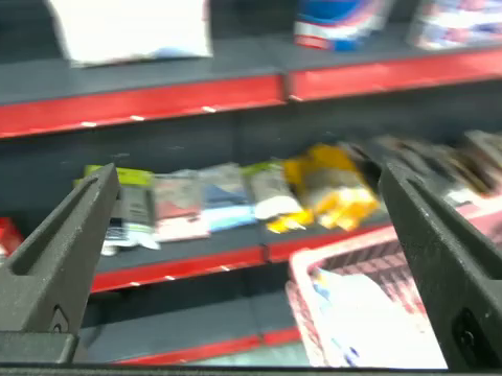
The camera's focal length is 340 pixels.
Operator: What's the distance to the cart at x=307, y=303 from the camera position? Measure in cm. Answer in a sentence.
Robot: Along the camera's viewing axis, the cart at x=307, y=303 is 45.0 centimeters out.
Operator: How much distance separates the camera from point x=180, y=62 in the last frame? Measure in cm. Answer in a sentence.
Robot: The scene depth at point x=180, y=62 in the last frame is 51.4 centimeters.
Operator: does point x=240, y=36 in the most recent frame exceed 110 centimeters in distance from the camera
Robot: No.
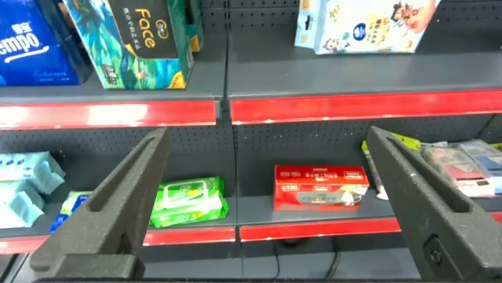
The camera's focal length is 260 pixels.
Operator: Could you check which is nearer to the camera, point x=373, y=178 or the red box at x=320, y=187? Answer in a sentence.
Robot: Of the two, point x=373, y=178 and the red box at x=320, y=187, the one nearest the camera is the red box at x=320, y=187.
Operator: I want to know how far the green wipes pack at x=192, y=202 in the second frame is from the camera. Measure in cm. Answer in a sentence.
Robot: From the lens, the green wipes pack at x=192, y=202 in the second frame is about 68.4 centimeters away.
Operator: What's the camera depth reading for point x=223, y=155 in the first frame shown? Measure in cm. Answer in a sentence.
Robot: Seen from the camera, point x=223, y=155 in the first frame shown lies at a depth of 93.6 centimeters.
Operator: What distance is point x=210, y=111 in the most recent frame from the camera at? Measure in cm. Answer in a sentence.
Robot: As far as I can tell, point x=210, y=111 in the most recent frame is 41.9 centimeters from the camera.
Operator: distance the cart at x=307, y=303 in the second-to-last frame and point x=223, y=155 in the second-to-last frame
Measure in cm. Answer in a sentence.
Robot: The direct distance between the cart at x=307, y=303 in the second-to-last frame and point x=223, y=155 in the second-to-last frame works out to 56.1 centimeters.
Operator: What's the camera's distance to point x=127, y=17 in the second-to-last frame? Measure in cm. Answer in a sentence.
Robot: Point x=127, y=17 in the second-to-last frame appears at a camera distance of 46.2 centimeters.
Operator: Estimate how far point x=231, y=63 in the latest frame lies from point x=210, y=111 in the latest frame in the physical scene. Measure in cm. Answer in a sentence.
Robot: A straight line from point x=210, y=111 in the latest frame to point x=231, y=63 in the latest frame would be 13.7 centimeters long.
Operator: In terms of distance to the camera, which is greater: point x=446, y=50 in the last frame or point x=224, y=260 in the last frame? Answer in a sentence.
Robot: Of point x=446, y=50 in the last frame and point x=224, y=260 in the last frame, the one with the larger depth is point x=224, y=260 in the last frame.
